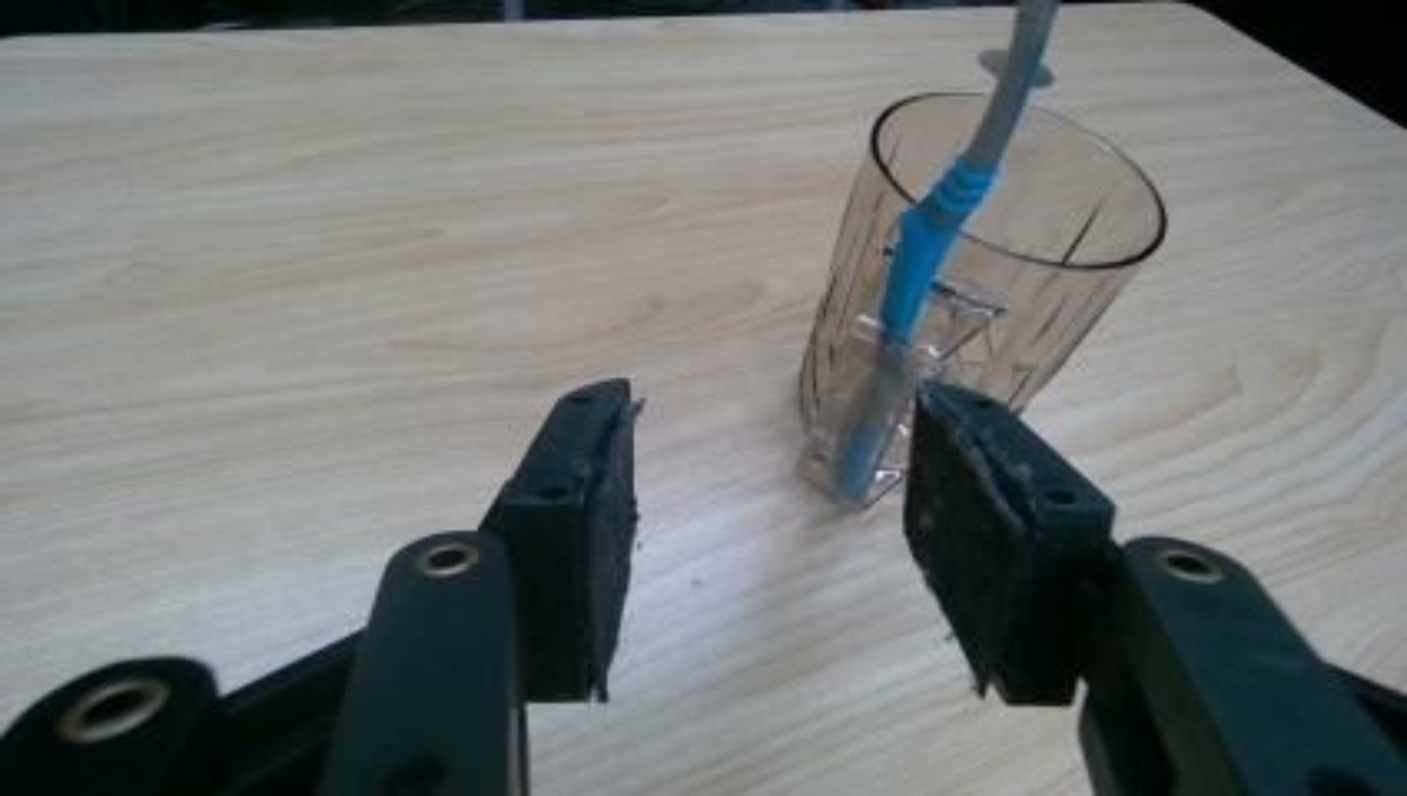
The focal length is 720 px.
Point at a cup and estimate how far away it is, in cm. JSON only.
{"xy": [1066, 223], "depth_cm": 21.7}
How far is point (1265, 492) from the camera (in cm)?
26.3
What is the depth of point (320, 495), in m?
0.210
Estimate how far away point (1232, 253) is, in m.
0.361
